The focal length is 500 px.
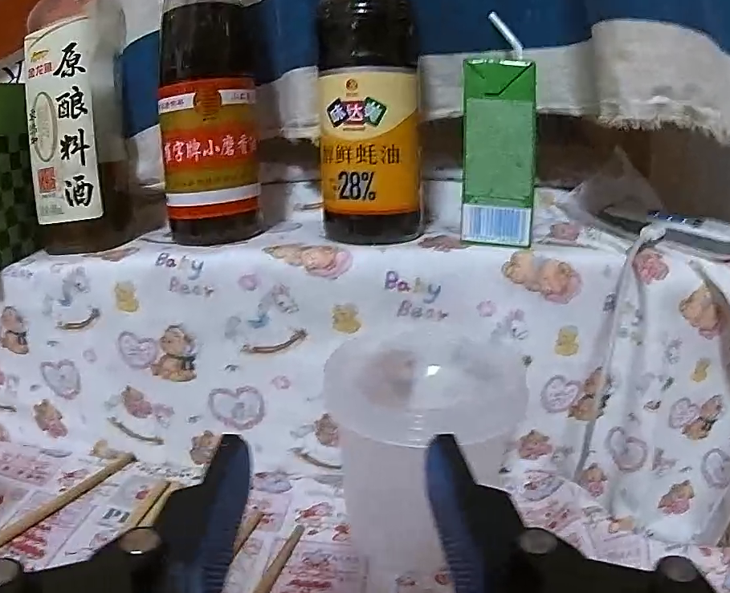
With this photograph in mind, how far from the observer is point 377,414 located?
0.671ft

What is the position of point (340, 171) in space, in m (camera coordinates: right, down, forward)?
(-0.013, -0.070, 0.269)

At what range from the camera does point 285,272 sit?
0.268 meters

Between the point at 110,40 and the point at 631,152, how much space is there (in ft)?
1.337

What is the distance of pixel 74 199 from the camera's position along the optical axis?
284 millimetres

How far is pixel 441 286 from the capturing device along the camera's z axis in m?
0.266

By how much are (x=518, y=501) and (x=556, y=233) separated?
0.170m

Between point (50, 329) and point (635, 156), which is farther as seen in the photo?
point (635, 156)

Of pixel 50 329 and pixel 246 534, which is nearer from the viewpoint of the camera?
pixel 246 534

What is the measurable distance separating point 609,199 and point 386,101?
7.71 inches

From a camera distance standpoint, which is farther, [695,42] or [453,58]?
[453,58]

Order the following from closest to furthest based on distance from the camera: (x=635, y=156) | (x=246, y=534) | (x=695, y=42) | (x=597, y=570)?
(x=597, y=570)
(x=695, y=42)
(x=246, y=534)
(x=635, y=156)

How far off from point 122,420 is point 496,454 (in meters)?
0.246

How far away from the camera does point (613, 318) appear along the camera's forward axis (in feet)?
0.891

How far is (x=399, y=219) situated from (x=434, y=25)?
0.140 metres

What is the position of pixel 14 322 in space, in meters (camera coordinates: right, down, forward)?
(-0.245, 0.015, 0.281)

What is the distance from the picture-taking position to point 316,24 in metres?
0.270

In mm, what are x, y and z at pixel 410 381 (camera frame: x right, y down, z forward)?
(22, 40, 229)

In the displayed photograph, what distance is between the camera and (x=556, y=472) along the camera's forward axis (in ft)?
0.969

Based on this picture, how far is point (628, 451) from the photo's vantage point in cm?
28.1

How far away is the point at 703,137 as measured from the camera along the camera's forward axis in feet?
1.014

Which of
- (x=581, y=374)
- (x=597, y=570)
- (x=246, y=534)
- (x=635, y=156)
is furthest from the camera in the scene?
(x=635, y=156)

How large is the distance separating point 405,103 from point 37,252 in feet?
0.918
